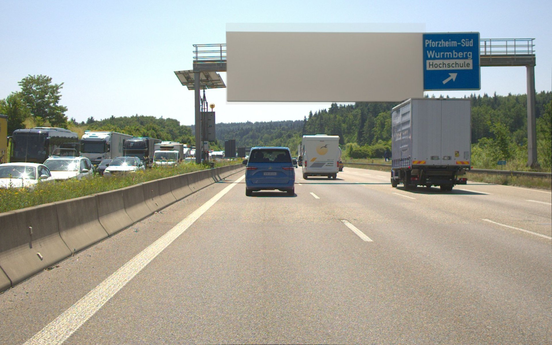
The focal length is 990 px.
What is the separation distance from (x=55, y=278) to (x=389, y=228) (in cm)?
950

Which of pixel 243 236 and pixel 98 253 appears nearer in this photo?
pixel 98 253

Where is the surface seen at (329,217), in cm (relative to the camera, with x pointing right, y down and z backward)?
(131, 114, -2321)

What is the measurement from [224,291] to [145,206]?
12.5 metres

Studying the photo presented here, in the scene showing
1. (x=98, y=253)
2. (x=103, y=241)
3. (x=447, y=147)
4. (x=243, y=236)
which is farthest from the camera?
(x=447, y=147)

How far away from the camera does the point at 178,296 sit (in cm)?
1040

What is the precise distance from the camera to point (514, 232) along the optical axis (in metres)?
18.8

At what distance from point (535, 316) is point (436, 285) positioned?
7.19ft

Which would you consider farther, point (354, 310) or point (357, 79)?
point (357, 79)

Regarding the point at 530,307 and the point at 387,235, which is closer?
the point at 530,307

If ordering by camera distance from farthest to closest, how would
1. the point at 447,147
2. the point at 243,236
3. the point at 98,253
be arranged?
1. the point at 447,147
2. the point at 243,236
3. the point at 98,253

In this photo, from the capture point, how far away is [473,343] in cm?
778

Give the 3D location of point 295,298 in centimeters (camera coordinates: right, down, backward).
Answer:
(22, 134, -1026)

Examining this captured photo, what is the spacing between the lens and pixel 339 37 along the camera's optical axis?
5985 cm

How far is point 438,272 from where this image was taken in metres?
12.4

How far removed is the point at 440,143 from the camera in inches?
1597

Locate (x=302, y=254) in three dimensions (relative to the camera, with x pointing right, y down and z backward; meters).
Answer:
(0.42, 1.26, -14.66)

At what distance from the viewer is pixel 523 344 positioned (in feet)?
25.5

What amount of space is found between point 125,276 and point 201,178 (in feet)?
96.2

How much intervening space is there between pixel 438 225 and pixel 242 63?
40519 millimetres

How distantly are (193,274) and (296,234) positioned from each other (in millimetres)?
6346

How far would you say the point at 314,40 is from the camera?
59.9 metres

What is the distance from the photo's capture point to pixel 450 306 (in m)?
9.73
